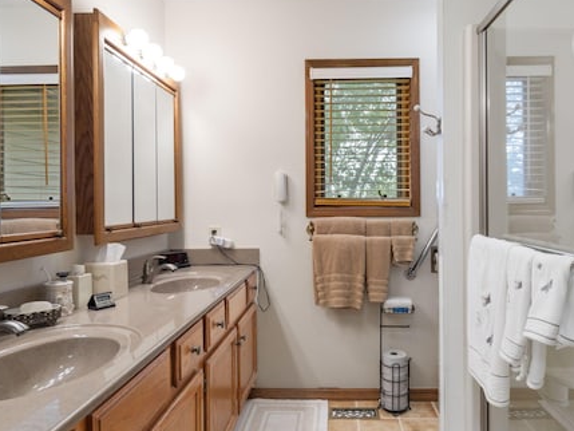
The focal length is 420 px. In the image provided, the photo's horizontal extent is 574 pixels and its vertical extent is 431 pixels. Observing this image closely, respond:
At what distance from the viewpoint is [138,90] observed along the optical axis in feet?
7.26

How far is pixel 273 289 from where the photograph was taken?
272 centimetres

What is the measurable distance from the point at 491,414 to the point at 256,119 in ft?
6.67

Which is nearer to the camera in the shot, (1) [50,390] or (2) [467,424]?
(1) [50,390]

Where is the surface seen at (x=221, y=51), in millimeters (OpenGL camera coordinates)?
(-412, 1053, -2696)

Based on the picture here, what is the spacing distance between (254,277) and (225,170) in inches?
27.9

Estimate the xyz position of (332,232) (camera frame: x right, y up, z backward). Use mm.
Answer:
(287, -100, -2563)

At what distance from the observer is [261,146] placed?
269cm

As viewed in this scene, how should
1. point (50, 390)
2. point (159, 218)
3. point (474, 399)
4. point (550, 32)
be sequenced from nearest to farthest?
1. point (50, 390)
2. point (550, 32)
3. point (474, 399)
4. point (159, 218)

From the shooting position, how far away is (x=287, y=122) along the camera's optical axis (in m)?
2.67

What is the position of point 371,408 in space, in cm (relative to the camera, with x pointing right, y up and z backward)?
(52, -117, -253)

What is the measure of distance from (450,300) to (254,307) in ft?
4.21

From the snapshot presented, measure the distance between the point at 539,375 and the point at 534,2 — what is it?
45.4 inches

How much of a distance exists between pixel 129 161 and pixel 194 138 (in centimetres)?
69

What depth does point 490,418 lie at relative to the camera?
5.33 feet

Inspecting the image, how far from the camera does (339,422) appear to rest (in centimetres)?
240

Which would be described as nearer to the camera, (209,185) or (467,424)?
(467,424)

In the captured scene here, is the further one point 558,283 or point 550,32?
point 550,32

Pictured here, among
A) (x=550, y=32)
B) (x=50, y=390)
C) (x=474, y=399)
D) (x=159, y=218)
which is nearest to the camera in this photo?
(x=50, y=390)

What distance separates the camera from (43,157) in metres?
1.55

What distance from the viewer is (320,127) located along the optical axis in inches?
105

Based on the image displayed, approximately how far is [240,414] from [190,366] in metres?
0.97

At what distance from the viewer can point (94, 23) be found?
179 cm
